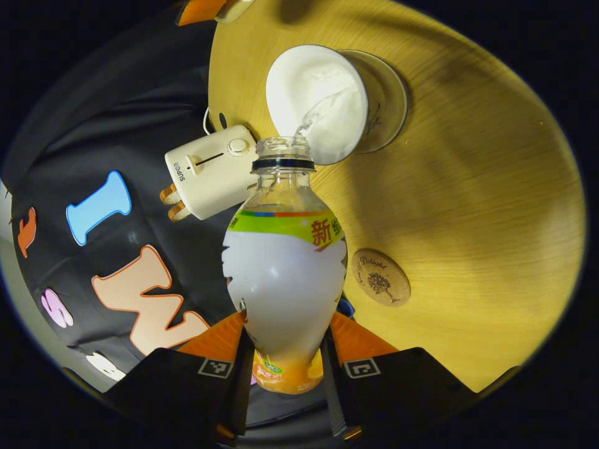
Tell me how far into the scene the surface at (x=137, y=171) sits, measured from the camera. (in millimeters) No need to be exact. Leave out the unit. 491
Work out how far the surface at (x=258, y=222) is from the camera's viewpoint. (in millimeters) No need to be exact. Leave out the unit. 83
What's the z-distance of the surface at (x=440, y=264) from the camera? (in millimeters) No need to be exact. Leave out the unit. 163
